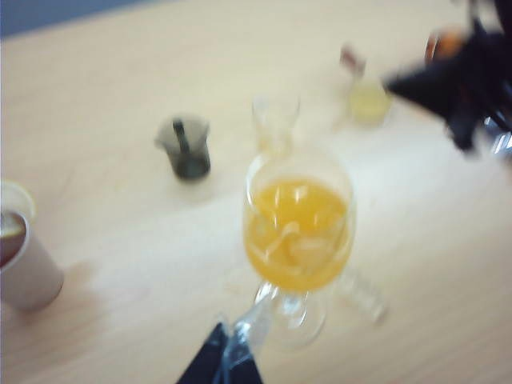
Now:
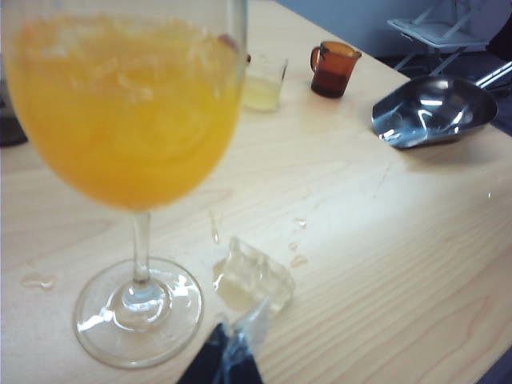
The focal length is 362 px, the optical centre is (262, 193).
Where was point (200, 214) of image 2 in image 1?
hidden
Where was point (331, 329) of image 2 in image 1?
[414, 331]
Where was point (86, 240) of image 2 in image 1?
hidden
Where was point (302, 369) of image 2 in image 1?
[391, 356]
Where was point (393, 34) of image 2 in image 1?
out of view
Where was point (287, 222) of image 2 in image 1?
[388, 242]
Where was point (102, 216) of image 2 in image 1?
hidden
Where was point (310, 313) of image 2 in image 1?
[400, 318]
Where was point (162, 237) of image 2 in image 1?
hidden
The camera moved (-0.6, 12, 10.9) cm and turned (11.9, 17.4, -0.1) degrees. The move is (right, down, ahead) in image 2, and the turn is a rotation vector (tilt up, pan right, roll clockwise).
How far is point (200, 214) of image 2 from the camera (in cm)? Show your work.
In image 1: hidden, so can't triangulate
Estimated depth ~ 30.0 cm
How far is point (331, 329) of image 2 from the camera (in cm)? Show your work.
In image 1: (414, 331)
Lens distortion: small
With the camera's turn undone = (414, 331) rotated by (-11.9, -17.4, 0.1) degrees = (304, 411)
Parallax in y = 411 - 329 = 82 px
Pixels from centre = 411 - 193 = 218 px
Depth = (focal length * move down - pixels from centre * move ahead) / parallax = (362 * 12 - 218 * 10.9) / 82 = (4344 - 2376.2) / 82 = 1967.8 / 82 = 24.0 cm
